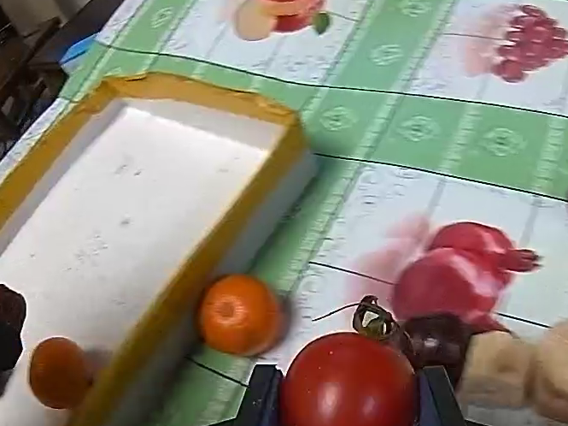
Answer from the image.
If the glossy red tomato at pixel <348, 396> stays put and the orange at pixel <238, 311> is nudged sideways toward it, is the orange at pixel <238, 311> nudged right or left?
Right.
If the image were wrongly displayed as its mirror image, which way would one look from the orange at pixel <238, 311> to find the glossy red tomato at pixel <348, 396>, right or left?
Left.
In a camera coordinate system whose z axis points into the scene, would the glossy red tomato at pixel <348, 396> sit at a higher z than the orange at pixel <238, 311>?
No.
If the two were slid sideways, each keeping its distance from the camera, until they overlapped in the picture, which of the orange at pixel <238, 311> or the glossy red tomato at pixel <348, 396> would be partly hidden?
The orange.
